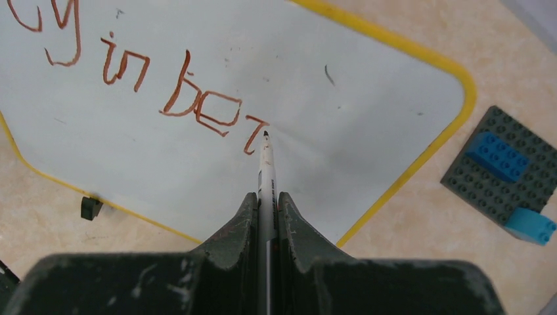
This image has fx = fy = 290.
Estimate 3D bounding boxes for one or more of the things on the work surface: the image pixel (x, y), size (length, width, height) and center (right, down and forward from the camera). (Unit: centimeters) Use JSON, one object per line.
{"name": "small black plastic block", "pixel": [90, 207], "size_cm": [2.5, 1.4, 4.2], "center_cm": [-21.4, 5.9, 33.3]}

